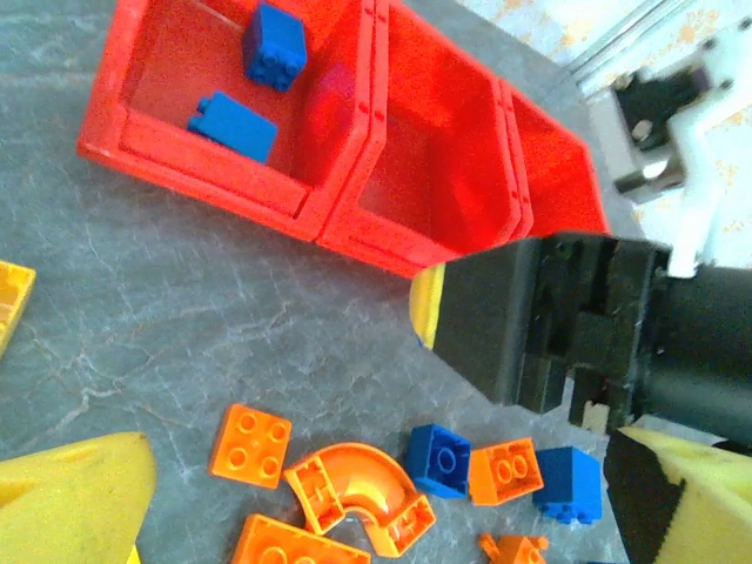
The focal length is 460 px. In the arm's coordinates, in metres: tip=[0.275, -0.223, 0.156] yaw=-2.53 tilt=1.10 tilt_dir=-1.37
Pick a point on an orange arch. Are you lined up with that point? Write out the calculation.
Orange arch: at (354, 482)
Going straight down, the gripper lands at: (172, 496)
Offset right in the picture ≈ 0.084 m
Offset up in the picture ≈ 0.010 m
Picture right, in the arm's axes = (cos(yaw), sin(yaw)) = (cos(-2.53), sin(-2.53)) = (-0.819, -0.574)
Picture up, in the arm's axes = (-sin(yaw), cos(yaw)) = (0.574, -0.819)
Move = offset right × picture right + offset up × picture up = 0.084 × (-0.819, -0.574) + 0.010 × (0.574, -0.819) = (-0.063, -0.056) m
Target = tip + move = (0.275, -0.223) + (-0.063, -0.056) = (0.212, -0.279) m
Length of the move = √((-0.063)² + (-0.056)²) = 0.084 m
Lined up (within 0.02 m)? 0.084 ≥ 0.02, so no
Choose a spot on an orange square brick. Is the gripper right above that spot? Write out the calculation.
Orange square brick: at (249, 444)
Going straight down, the gripper lands at: (172, 496)
Offset right in the picture ≈ 0.027 m
Offset up in the picture ≈ 0.023 m
Picture right, in the arm's axes = (cos(yaw), sin(yaw)) = (cos(-2.53), sin(-2.53)) = (-0.819, -0.574)
Picture up, in the arm's axes = (-sin(yaw), cos(yaw)) = (0.574, -0.819)
Move = offset right × picture right + offset up × picture up = 0.027 × (-0.819, -0.574) + 0.023 × (0.574, -0.819) = (-0.009, -0.034) m
Target = tip + move = (0.275, -0.223) + (-0.009, -0.034) = (0.266, -0.257) m
Length of the move = √((-0.009)² + (-0.034)²) = 0.035 m
Lined up (within 0.02 m)? 0.035 ≥ 0.02, so no
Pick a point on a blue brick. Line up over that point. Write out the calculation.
Blue brick: at (441, 460)
Going straight down, the gripper lands at: (172, 496)
Offset right in the picture ≈ 0.143 m
Offset up in the picture ≈ 0.026 m
Picture right, in the arm's axes = (cos(yaw), sin(yaw)) = (cos(-2.53), sin(-2.53)) = (-0.819, -0.574)
Picture up, in the arm's axes = (-sin(yaw), cos(yaw)) = (0.574, -0.819)
Move = offset right × picture right + offset up × picture up = 0.143 × (-0.819, -0.574) + 0.026 × (0.574, -0.819) = (-0.102, -0.103) m
Target = tip + move = (0.275, -0.223) + (-0.102, -0.103) = (0.173, -0.326) m
Length of the move = √((-0.102)² + (-0.103)²) = 0.145 m
Lined up before the move (within 0.02 m)? 0.145 ≥ 0.02, so no
